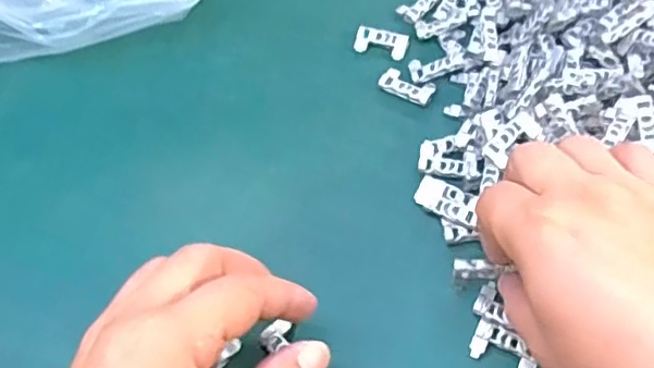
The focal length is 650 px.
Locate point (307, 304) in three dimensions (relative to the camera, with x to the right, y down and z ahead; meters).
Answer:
(-0.008, 0.048, 0.262)

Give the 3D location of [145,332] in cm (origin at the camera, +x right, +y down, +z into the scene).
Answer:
(-5.9, 4.8, 21.7)

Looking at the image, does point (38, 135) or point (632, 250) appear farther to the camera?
point (38, 135)

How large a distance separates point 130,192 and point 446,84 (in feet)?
0.592

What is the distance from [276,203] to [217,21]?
0.126 meters

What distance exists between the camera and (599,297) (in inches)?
8.16

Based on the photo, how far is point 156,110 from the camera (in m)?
0.371

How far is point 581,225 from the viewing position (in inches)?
8.58

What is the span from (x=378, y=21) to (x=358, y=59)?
0.031 metres

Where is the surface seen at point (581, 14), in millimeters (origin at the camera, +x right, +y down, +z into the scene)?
(137, -91, 335)

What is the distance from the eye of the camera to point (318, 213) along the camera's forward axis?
13.06 inches

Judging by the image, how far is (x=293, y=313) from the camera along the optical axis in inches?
10.15

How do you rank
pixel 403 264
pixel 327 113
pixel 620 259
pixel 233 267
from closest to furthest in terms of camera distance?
pixel 620 259 → pixel 233 267 → pixel 403 264 → pixel 327 113

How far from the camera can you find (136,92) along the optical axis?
1.234ft

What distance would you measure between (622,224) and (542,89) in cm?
11.2

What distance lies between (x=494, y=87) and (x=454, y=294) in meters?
0.113

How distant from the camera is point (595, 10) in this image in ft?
1.088

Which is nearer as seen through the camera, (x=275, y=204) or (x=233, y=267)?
(x=233, y=267)

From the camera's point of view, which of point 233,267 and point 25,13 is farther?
point 25,13

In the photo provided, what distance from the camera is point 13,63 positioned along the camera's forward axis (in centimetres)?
38.2

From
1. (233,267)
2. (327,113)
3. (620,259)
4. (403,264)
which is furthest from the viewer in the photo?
(327,113)

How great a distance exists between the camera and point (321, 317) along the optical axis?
0.304 metres

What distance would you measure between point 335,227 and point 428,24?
0.136m
